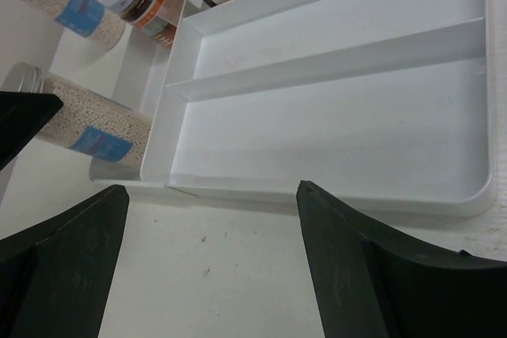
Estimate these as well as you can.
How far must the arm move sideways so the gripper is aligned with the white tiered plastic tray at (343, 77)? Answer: Roughly 9.6 cm right for the white tiered plastic tray.
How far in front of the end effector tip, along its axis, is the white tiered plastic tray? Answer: Roughly 12.6 cm ahead of the tips.
